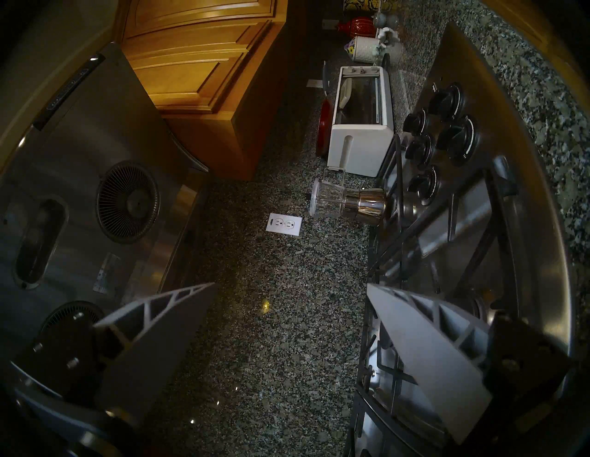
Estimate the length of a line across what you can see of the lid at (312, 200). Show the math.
Physical span: about 9.8 cm
Opposite edges: (311, 216), (316, 177)
Span in pixels = sqrt((316 - 311)^2 + (216 - 177)^2) = 39 px
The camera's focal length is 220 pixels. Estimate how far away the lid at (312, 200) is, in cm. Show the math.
Depth = focal length * physical span / span in pixels = 220 * 9.8 / 39 = 55.3 cm
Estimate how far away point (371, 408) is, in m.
0.357
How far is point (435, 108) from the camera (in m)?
0.299
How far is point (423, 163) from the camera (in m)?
0.363
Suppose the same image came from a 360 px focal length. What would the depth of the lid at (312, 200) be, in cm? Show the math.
Depth = focal length * physical span / span in pixels = 360 * 9.8 / 39 = 90.5 cm
